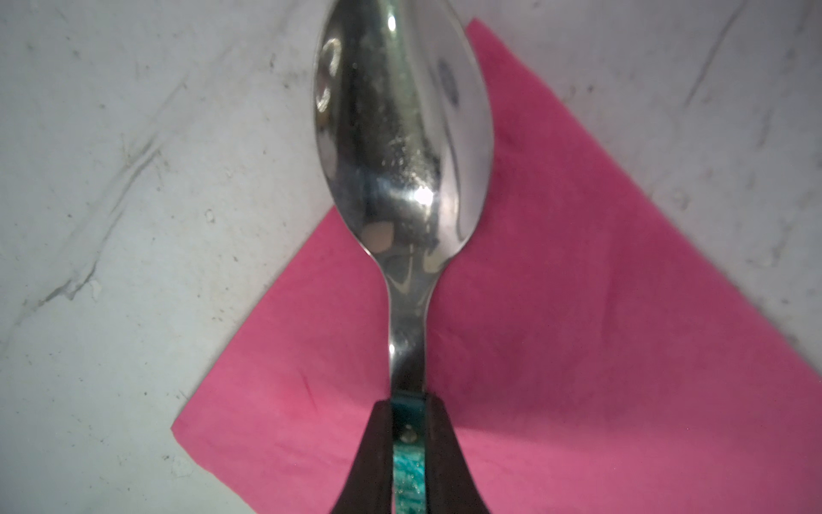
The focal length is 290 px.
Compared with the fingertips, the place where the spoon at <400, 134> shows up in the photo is higher.
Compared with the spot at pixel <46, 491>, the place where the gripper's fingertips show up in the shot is higher.
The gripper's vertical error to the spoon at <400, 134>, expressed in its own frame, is 3.1 in up.
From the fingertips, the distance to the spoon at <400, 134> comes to 3.2 in.
